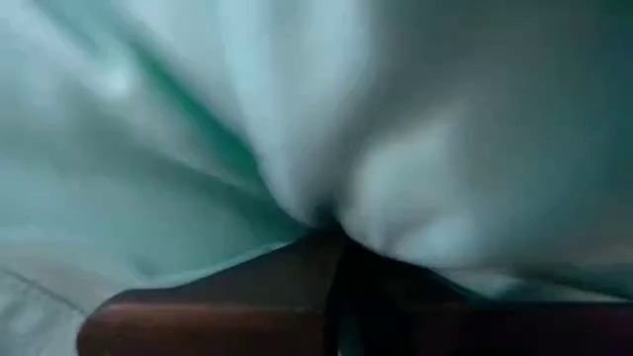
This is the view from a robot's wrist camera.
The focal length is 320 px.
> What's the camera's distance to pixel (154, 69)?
Measured from the camera, pixel (154, 69) is 6.9 cm away.
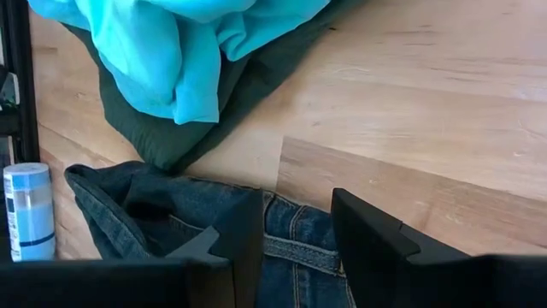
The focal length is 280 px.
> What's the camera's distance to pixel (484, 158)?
Measured from the camera, pixel (484, 158) is 13.8 cm away.
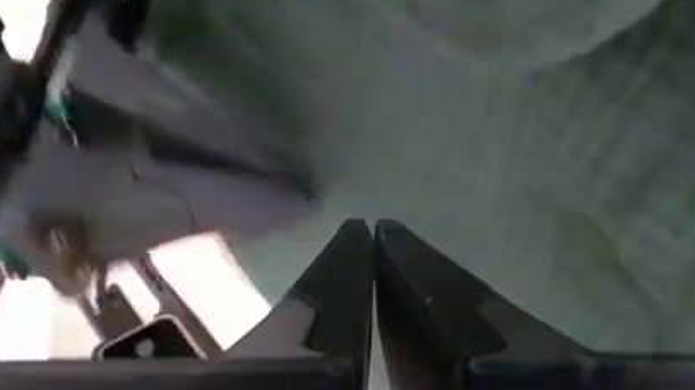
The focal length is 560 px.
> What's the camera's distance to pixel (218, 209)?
Measured from the camera, pixel (218, 209) is 16.3 cm away.
